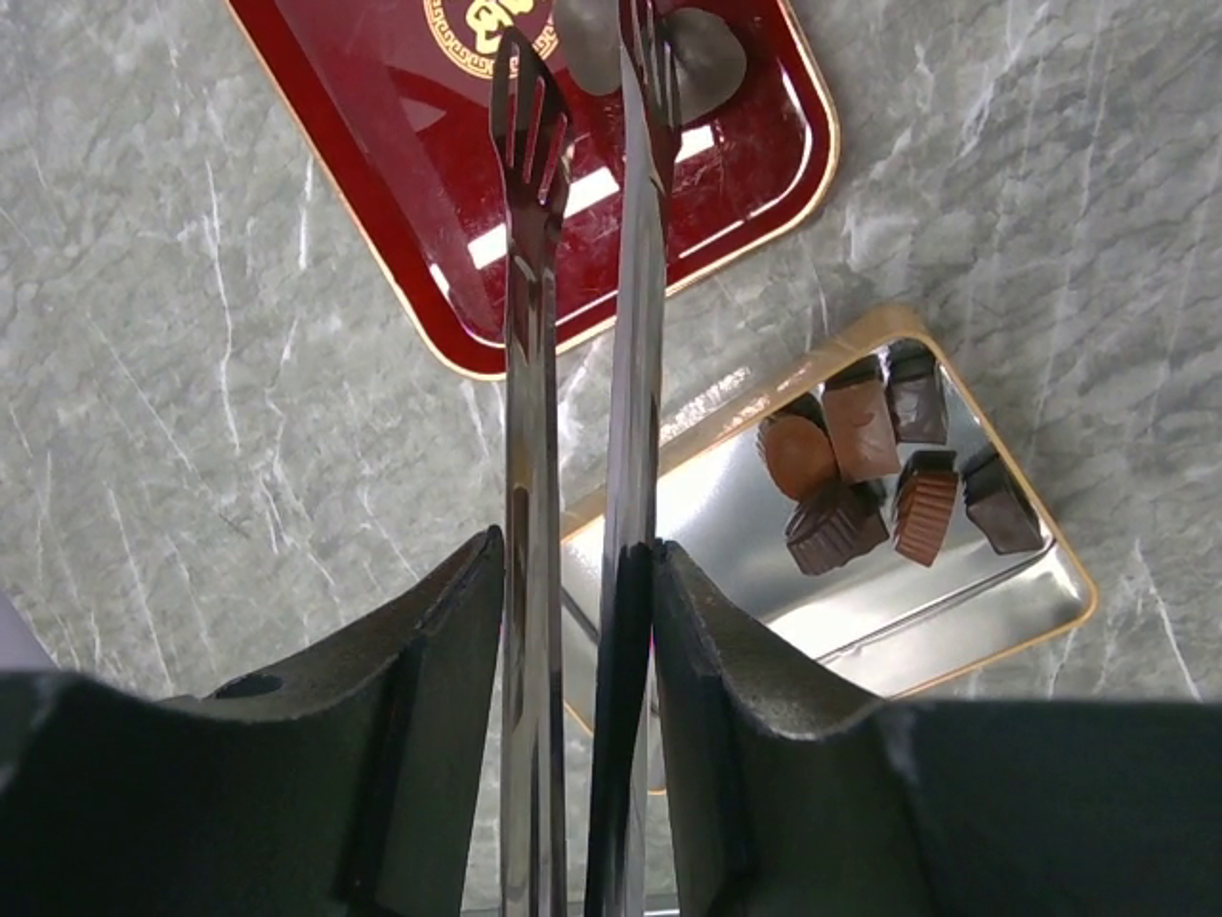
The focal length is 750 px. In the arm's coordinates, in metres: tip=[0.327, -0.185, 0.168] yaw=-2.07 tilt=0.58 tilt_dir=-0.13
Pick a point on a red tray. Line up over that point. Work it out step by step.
Red tray: pixel (384, 85)
Going straight down, the gripper lands at: (690, 379)
Offset right in the picture ≈ -0.119 m
Offset up in the picture ≈ 0.107 m
Picture right, in the arm's axes = (cos(yaw), sin(yaw)) = (cos(-2.07), sin(-2.07)) = (-0.479, -0.878)
Picture up, in the arm's axes = (-sin(yaw), cos(yaw)) = (0.878, -0.479)
Move = offset right × picture right + offset up × picture up = -0.119 × (-0.479, -0.878) + 0.107 × (0.878, -0.479) = (0.151, 0.053) m
Goal = tip + move = (0.327, -0.185) + (0.151, 0.053) = (0.478, -0.132) m
Length of the move = √(0.151² + 0.053²) = 0.160 m
Lined up to begin with (within 0.02 m)? 0.160 ≥ 0.02, so no
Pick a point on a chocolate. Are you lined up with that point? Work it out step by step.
Chocolate: pixel (795, 449)
Going straight down, the gripper lands at: (690, 379)
Offset right in the picture ≈ 0.042 m
Offset up in the picture ≈ -0.018 m
Picture right, in the arm's axes = (cos(yaw), sin(yaw)) = (cos(-2.07), sin(-2.07)) = (-0.479, -0.878)
Picture up, in the arm's axes = (-sin(yaw), cos(yaw)) = (0.878, -0.479)
Move = offset right × picture right + offset up × picture up = 0.042 × (-0.479, -0.878) + (-0.018) × (0.878, -0.479) = (-0.036, -0.028) m
Goal = tip + move = (0.327, -0.185) + (-0.036, -0.028) = (0.291, -0.213) m
Length of the move = √((-0.036)² + (-0.028)²) = 0.046 m
Lined up (within 0.02 m)? 0.046 ≥ 0.02, so no
